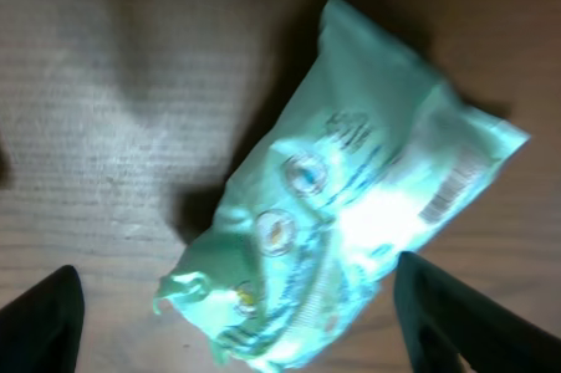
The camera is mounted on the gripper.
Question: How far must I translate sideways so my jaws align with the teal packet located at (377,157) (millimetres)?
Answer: 38 millimetres right

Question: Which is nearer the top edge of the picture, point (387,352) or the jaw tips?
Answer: the jaw tips

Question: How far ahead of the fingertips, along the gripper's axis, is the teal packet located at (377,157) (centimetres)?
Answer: 2.1 centimetres

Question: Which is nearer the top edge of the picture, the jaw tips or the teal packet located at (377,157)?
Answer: the teal packet located at (377,157)

